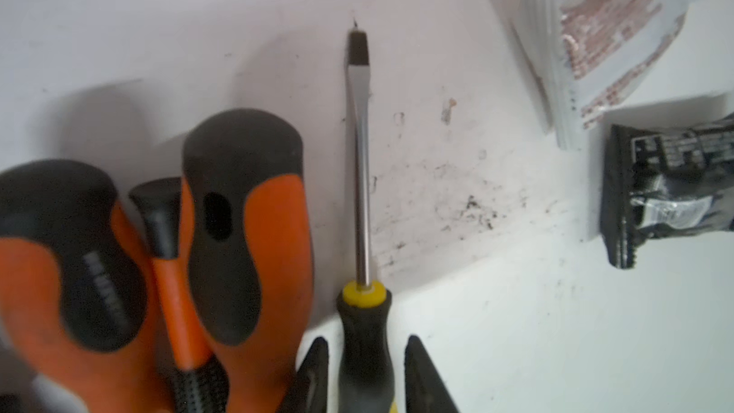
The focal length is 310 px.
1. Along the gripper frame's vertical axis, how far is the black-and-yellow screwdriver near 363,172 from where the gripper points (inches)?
1.9 inches up
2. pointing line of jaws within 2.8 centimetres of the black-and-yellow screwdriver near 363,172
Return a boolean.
false
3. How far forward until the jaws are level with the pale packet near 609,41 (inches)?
1.4 inches
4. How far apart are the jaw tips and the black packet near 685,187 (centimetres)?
13.2 centimetres
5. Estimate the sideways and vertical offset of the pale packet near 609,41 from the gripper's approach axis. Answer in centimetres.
7.3 centimetres to the right / 8.1 centimetres up
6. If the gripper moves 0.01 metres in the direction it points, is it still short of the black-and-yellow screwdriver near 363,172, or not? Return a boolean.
true
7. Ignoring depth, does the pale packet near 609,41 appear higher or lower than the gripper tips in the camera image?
higher
